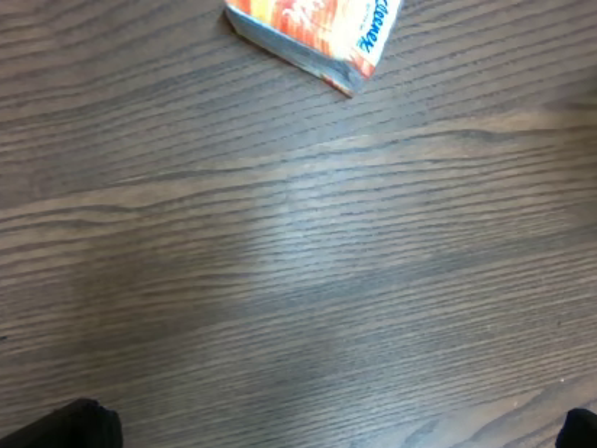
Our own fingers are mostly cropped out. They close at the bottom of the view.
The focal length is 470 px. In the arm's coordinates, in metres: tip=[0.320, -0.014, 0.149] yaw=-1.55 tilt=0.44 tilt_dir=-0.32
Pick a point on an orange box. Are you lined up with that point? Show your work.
Orange box: pixel (326, 35)
Spot straight below the gripper: (285, 311)
Error right in the picture: about 0.016 m
Error up in the picture: about 0.133 m
Picture right, in the arm's axes = (cos(yaw), sin(yaw)) = (cos(-1.55), sin(-1.55)) = (0.021, -1.000)
Picture up, in the arm's axes = (-sin(yaw), cos(yaw)) = (1.000, 0.021)
Move = error right * picture right + error up * picture up = 0.016 * (0.021, -1.000) + 0.133 * (1.000, 0.021) = (0.133, -0.013) m
Goal = tip + move = (0.320, -0.014) + (0.133, -0.013) = (0.453, -0.027) m
Length of the move = sqrt(0.133^2 + (-0.013)^2) = 0.134 m
Lined up (within 0.02 m)? 0.134 >= 0.02, so no
